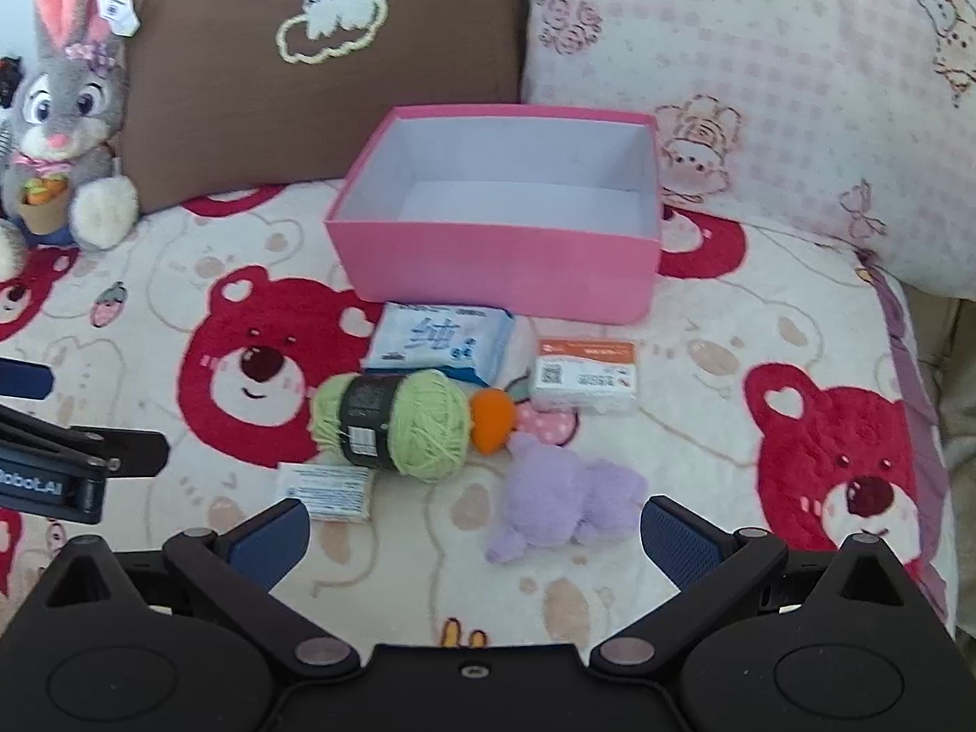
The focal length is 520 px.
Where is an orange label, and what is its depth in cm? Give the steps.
Location: (591, 348)
Opposite edges: (537, 347), (635, 353)
Size in pixels = √((635 - 537)² + (353 - 347)²) = 98 px
Actual size ≈ 8.4 cm
Distance = focal length × actual size / size in pixels = 520 × 8.4 / 98 = 44.6 cm
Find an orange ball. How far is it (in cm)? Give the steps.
Location: (492, 408)
Opposite edges: (492, 388), (494, 452)
Size in pixels = √((494 - 492)² + (452 - 388)²) = 64 px
Actual size ≈ 5.2 cm
Distance = focal length × actual size / size in pixels = 520 × 5.2 / 64 = 42.2 cm
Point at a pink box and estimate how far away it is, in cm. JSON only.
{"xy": [530, 211], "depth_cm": 57.1}
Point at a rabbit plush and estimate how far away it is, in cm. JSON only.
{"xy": [64, 195], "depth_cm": 55.5}
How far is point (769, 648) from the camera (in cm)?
5.1
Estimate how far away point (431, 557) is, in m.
0.374
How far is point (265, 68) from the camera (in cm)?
52.8
